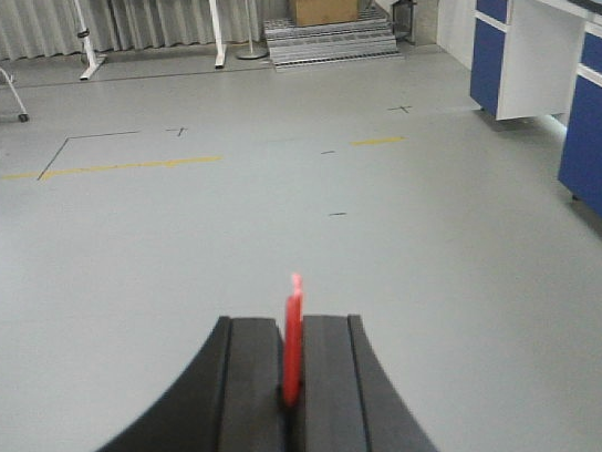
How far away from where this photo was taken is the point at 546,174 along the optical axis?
2.319m

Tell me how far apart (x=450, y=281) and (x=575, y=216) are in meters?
0.633

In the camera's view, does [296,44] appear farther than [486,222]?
Yes

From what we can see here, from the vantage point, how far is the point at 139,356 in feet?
5.101

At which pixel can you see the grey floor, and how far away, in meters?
(469,307), 1.646 meters

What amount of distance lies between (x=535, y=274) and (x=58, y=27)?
4260 millimetres

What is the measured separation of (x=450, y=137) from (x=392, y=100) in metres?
0.635

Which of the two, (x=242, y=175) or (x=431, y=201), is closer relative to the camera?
(x=431, y=201)

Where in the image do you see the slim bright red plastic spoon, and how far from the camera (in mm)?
(293, 356), 99 mm

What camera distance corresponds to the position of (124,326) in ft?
5.466

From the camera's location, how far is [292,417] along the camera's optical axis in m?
0.088

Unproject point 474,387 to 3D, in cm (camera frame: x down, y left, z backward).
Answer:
(40.5, -43.5, -139.8)

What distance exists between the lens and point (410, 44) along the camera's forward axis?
4231mm

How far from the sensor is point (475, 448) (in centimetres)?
125.4

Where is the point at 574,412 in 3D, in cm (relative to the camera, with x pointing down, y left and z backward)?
(43.9, -64.4, -131.7)

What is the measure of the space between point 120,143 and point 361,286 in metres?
1.769

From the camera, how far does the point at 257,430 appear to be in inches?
3.33

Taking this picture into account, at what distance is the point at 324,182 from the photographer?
2.382m

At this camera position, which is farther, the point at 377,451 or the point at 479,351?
the point at 479,351
